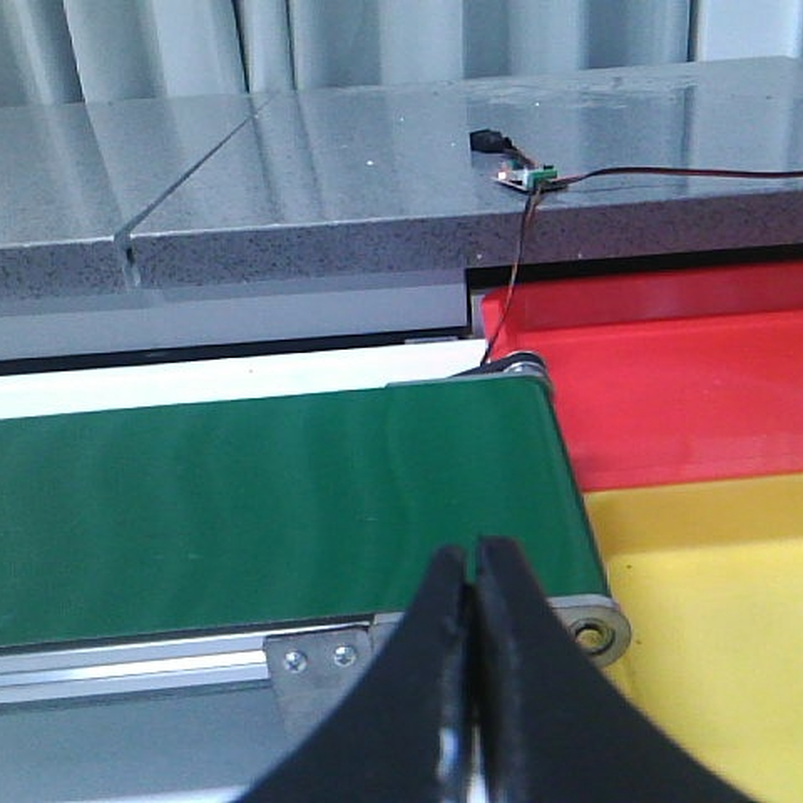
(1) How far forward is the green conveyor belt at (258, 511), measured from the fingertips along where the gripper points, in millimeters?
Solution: About 175 millimeters
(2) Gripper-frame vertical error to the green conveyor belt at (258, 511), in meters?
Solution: Down: 0.083 meters
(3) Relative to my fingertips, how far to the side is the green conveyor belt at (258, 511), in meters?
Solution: Left: 0.083 meters
